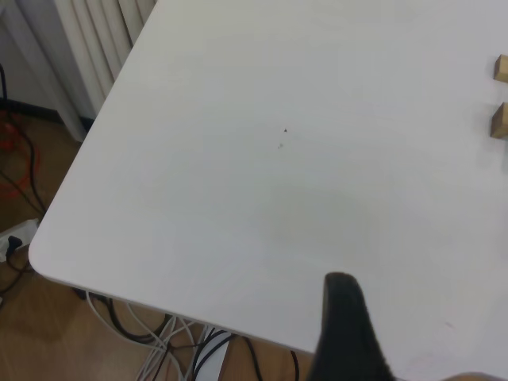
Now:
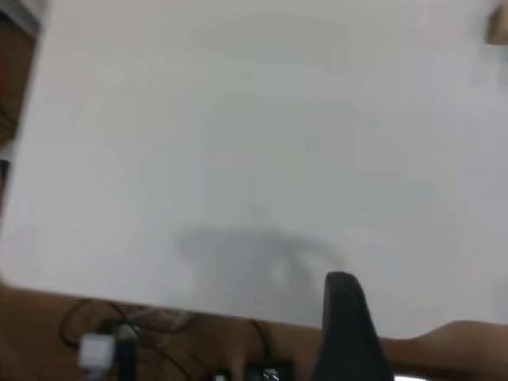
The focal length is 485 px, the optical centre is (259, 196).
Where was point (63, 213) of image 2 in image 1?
[109, 217]
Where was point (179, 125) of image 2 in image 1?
[230, 162]
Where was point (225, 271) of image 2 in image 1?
[249, 292]
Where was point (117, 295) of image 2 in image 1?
[140, 297]
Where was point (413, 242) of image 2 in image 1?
[432, 293]
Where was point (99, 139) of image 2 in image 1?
[157, 162]
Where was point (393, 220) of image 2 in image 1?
[414, 270]
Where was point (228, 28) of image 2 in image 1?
[284, 97]
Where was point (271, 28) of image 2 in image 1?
[321, 103]
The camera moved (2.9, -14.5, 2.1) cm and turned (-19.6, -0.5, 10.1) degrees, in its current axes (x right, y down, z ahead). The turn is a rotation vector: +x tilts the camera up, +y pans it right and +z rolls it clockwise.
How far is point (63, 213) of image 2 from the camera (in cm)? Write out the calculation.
Same point in image 1: (109, 217)
Lens distortion: small
Without the rotation = (109, 217) rotated by (19.6, 0.5, -10.1) degrees = (100, 75)
Parallax in y = 75 − 213 = -138 px
Pixels from centre = 75 − 196 = -121 px
Depth = (focal length × move down − pixels from centre × move ahead) ÷ parallax = (485 × (-14.5) − (-121) × 2.1) ÷ (-138) = (-7032.5 − (-254.1)) ÷ (-138) = -6778.4 ÷ (-138) = 49.1 cm
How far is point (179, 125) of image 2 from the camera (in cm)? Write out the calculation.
Same point in image 1: (230, 162)
Lens distortion: small
Without the rotation = (230, 162) rotated by (19.6, 0.5, -10.1) degrees = (210, -9)
Parallax in y = -9 − 125 = -134 px
Pixels from centre = -9 − 196 = -205 px
Depth = (focal length × move down − pixels from centre × move ahead) ÷ parallax = (485 × (-14.5) − (-205) × 2.1) ÷ (-134) = (-7032.5 − (-430.5)) ÷ (-134) = -6602 ÷ (-134) = 49.3 cm
